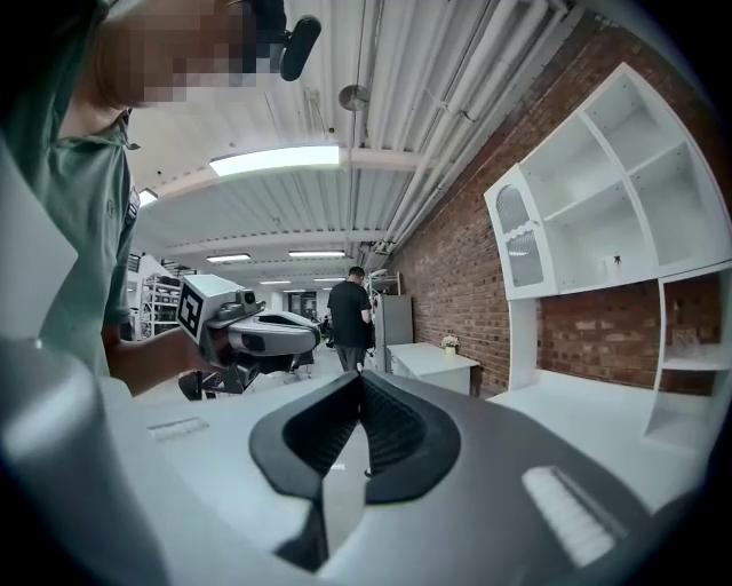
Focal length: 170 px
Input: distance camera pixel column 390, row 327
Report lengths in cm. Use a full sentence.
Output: Pixel column 390, row 327 appears at a camera distance of 280 centimeters.
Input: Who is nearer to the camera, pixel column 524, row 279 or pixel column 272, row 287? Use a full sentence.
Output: Looking at pixel column 524, row 279 and pixel column 272, row 287, the camera sits closer to pixel column 524, row 279.
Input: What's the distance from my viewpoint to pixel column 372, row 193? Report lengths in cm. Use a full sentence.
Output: The depth of pixel column 372, row 193 is 236 centimeters.
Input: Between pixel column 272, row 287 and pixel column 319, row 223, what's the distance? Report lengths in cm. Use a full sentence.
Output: The 3D distance between pixel column 272, row 287 and pixel column 319, row 223 comes to 314 centimeters.
